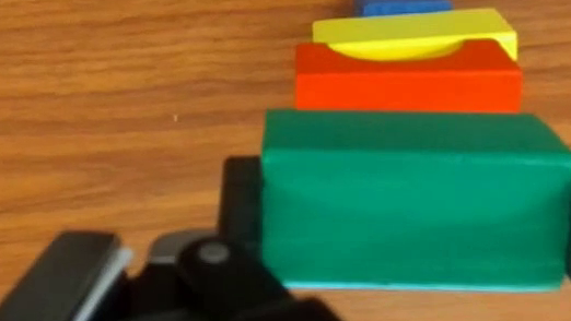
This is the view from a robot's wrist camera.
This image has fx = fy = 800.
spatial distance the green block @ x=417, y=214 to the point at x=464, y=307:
22.6 centimeters
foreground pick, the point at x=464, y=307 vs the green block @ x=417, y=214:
the green block @ x=417, y=214
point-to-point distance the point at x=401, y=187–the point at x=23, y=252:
23.5 centimeters
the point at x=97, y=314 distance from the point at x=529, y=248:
8.7 centimeters
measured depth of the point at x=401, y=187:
15.3 centimeters
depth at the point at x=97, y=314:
10.7 centimeters
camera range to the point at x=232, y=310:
10.3 centimeters
